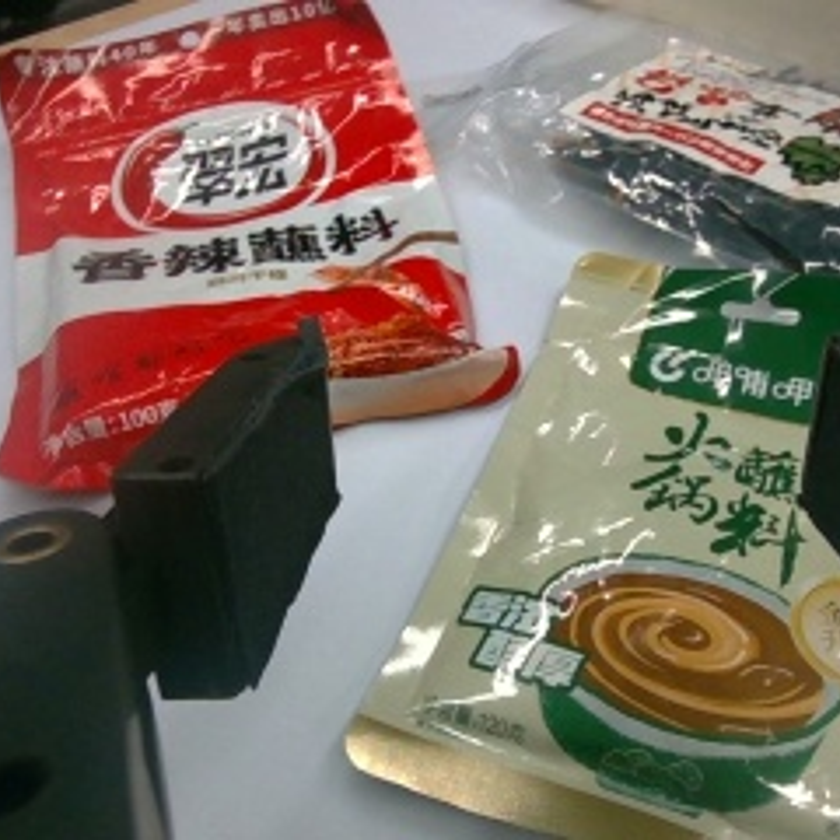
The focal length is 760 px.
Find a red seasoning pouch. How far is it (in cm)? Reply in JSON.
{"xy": [229, 225], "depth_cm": 28.6}
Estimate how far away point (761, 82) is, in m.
0.346
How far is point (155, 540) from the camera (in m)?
0.074
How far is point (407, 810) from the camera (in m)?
0.161
